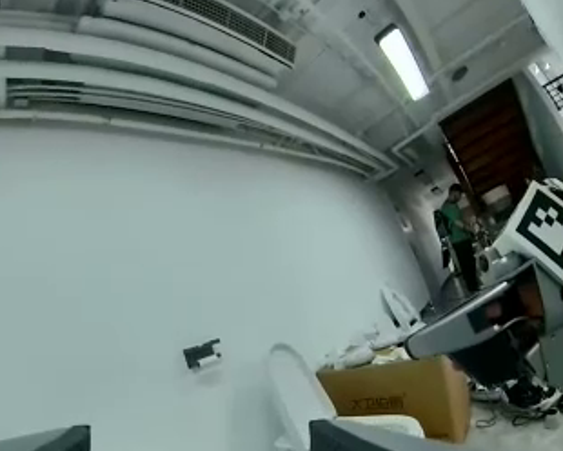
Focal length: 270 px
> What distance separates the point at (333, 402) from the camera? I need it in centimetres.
162.6 centimetres
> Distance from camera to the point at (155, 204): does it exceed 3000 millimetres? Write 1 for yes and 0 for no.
0
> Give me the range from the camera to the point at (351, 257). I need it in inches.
116.2 inches
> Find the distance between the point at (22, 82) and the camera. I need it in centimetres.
102.6 centimetres
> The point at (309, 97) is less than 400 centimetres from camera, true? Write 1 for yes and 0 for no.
1
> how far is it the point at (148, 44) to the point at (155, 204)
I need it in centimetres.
90.5 centimetres
